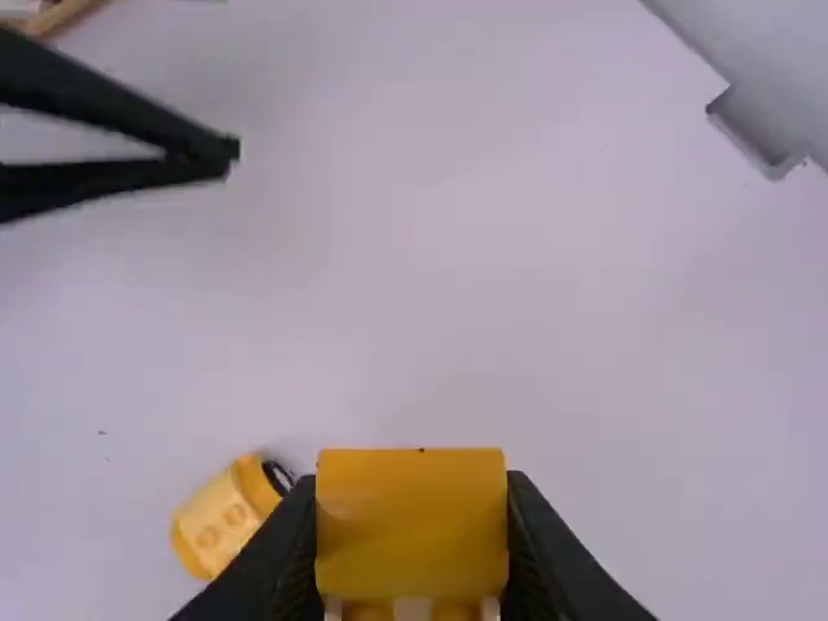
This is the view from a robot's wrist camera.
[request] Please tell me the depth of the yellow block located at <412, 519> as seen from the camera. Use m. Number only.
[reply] 0.082
